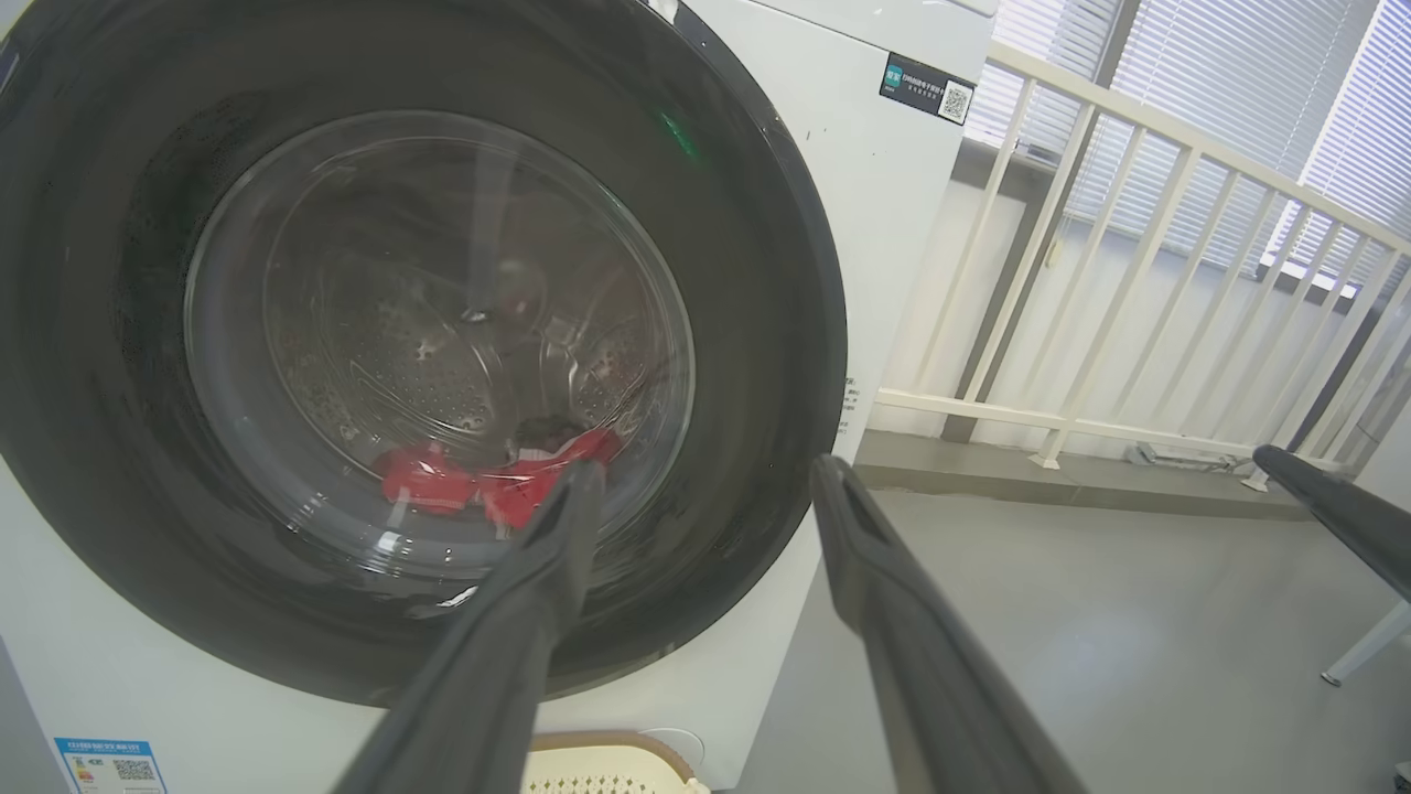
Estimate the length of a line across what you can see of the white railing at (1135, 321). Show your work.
Actual size ≈ 86.8 cm
Endpoints: (1092, 435), (1206, 136)
Apparent size = sqrt((1206 - 1092)^2 + (435 - 136)^2) = 320 px
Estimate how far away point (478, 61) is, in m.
0.258
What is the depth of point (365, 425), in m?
0.401
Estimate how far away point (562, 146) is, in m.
0.291
